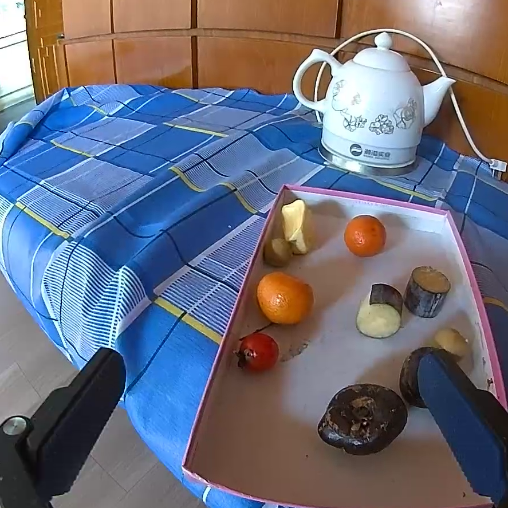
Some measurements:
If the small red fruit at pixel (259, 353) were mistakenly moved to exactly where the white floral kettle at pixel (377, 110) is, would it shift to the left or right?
right

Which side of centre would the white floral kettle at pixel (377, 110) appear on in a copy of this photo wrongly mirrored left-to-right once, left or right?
left

